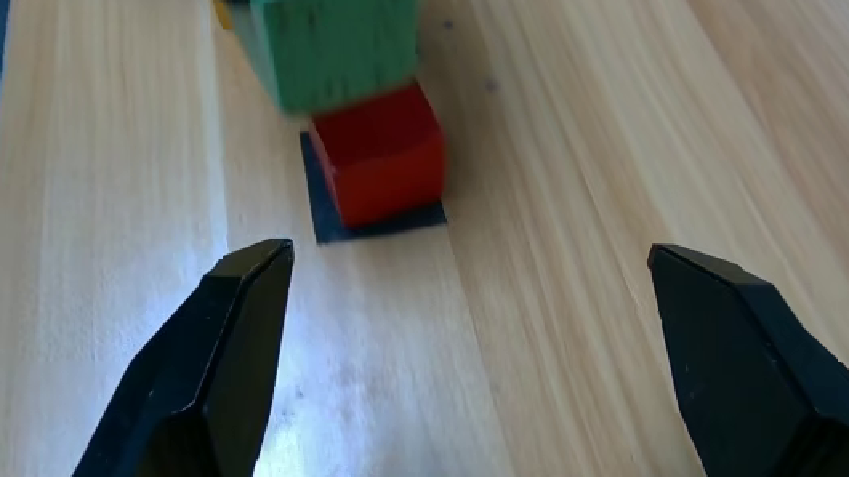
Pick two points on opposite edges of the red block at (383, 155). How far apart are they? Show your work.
Actual span: about 4.2 cm
Edges: (326, 176), (440, 136)
Apparent span = sqrt((440 - 326)^2 + (176 - 136)^2) = 121 px
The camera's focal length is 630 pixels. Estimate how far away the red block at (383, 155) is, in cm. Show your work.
Distance = focal length * actual span / apparent span = 630 * 4.2 / 121 = 21.9 cm
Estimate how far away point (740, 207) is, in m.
0.239
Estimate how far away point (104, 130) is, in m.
0.265
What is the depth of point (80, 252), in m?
0.236
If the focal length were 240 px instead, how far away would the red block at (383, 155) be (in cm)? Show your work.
Distance = focal length * actual span / apparent span = 240 * 4.2 / 121 = 8.3 cm
